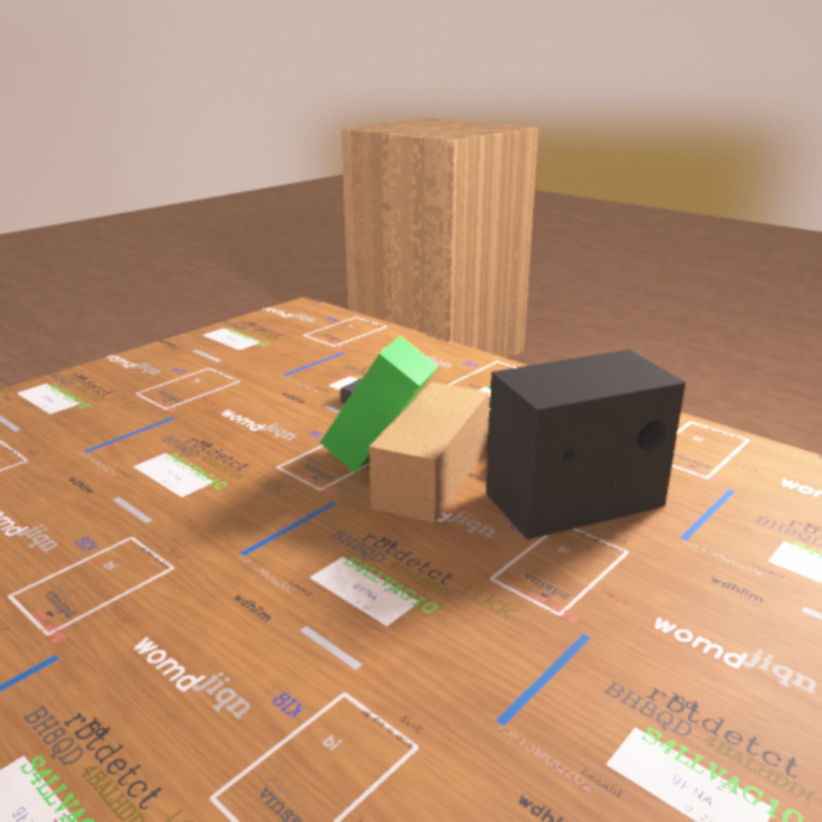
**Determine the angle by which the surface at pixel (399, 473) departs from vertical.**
0 deg.

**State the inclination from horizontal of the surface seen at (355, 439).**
90 deg.

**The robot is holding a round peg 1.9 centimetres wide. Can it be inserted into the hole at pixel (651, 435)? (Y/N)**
Y.

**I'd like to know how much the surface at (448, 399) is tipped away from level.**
0 deg.

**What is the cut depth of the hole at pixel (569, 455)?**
0.5 centimetres.

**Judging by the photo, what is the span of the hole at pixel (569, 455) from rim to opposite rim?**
1.1 centimetres.

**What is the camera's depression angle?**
26 deg.

